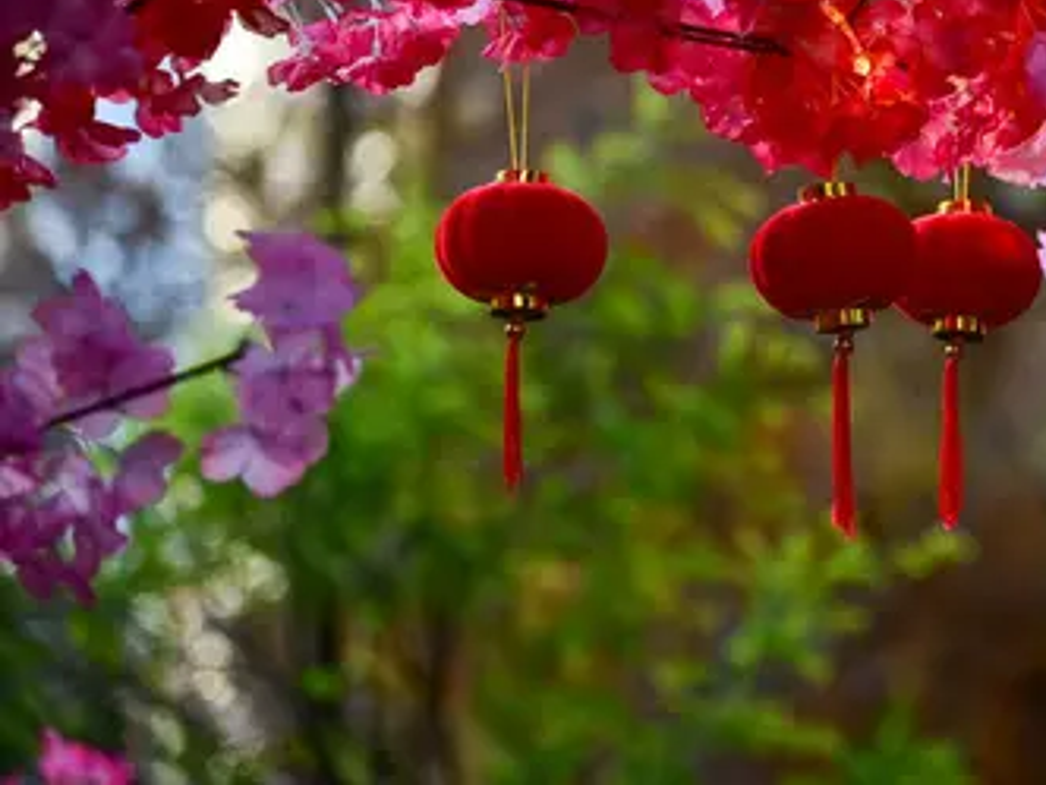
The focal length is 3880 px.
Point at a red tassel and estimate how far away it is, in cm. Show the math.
Pixel: (842, 433)
Edges: (842, 332), (845, 534)
Span in pixels = √((845 - 842)² + (534 - 332)²) = 202 px
Actual span ≈ 7.6 cm
Distance = focal length × actual span / span in pixels = 3880 × 7.6 / 202 = 146.0 cm
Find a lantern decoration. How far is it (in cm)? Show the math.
Pixel: (965, 304)
Edges: (943, 524), (968, 174)
Span in pixels = √((968 - 943)² + (524 - 174)²) = 351 px
Actual span ≈ 13.7 cm
Distance = focal length × actual span / span in pixels = 3880 × 13.7 / 351 = 151.4 cm
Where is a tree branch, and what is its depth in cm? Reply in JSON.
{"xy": [537, 1], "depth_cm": 135.7}
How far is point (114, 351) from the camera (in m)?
1.222
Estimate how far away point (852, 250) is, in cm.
144.5
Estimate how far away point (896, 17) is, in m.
1.457
